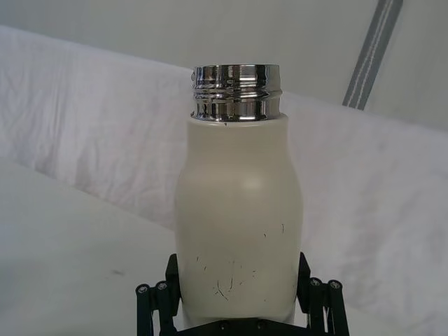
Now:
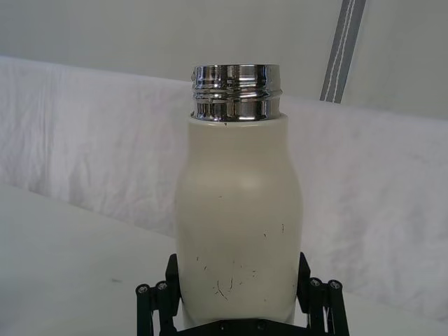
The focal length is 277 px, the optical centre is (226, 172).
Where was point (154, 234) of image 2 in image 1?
[159, 228]
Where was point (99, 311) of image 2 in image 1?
[97, 306]
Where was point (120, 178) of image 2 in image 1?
[128, 166]
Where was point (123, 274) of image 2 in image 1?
[125, 268]
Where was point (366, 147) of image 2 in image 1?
[391, 159]
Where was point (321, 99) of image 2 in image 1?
[344, 103]
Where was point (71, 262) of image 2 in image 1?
[72, 251]
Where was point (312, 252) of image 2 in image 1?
[321, 262]
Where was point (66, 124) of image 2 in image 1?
[79, 106]
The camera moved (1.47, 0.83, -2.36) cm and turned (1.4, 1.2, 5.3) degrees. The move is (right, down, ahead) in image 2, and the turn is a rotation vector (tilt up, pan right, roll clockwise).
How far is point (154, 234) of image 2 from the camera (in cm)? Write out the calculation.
In image 1: (159, 228)
Lens distortion: small
With the camera's turn undone = (159, 228) rotated by (-1.4, -1.2, -5.3) degrees = (158, 242)
Shift in y = 242 − 234 = 8 px, too small to triangulate
Depth ≈ 55.8 cm
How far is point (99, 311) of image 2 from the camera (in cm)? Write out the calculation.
In image 1: (97, 306)
Lens distortion: small
With the camera's turn undone = (97, 306) rotated by (-1.4, -1.2, -5.3) degrees = (102, 328)
Shift in y = 328 − 311 = 17 px
Pixels from centre = 328 − 172 = 156 px
Depth = (focal length × move down − pixels from centre × move ahead) / shift = (277 × 0.83 − 156 × (-2.36)) / 17 = (229.91 − (-368.16)) / 17 = 598.07 / 17 = 35.2 cm
